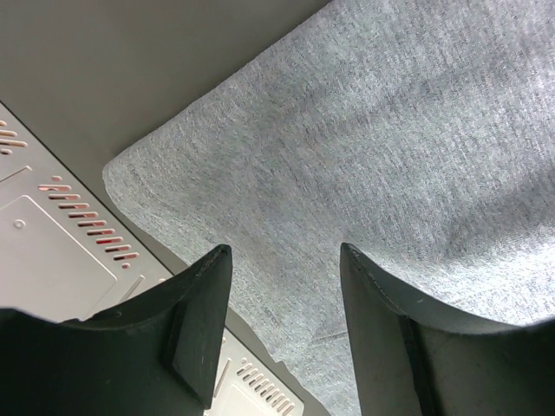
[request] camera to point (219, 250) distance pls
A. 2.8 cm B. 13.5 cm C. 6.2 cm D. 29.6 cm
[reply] B
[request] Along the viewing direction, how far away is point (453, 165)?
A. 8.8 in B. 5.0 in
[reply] B
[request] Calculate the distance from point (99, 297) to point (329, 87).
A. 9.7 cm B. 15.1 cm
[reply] B
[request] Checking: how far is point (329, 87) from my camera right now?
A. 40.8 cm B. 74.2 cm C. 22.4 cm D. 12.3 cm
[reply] D
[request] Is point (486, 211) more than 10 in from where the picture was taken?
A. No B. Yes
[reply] A
